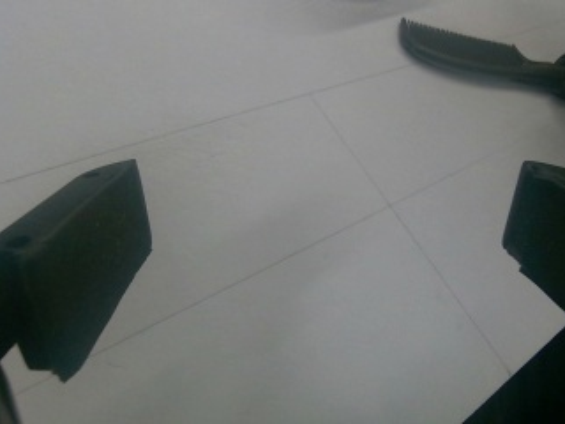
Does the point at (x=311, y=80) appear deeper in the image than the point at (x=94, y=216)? Yes.
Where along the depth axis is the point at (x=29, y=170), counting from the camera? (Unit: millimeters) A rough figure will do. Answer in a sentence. The range from the camera to the point at (x=29, y=170) is 191 millimetres.
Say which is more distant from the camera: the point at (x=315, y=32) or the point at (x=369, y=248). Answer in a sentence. Comparing how far the point at (x=315, y=32) and the point at (x=369, y=248) are from the camera, the farther is the point at (x=315, y=32).
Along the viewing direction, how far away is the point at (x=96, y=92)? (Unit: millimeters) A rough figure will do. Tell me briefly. The point at (x=96, y=92) sits 220 millimetres from the camera.
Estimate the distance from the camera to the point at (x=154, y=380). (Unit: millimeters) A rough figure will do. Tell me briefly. The scene depth at the point at (x=154, y=380) is 159 millimetres.
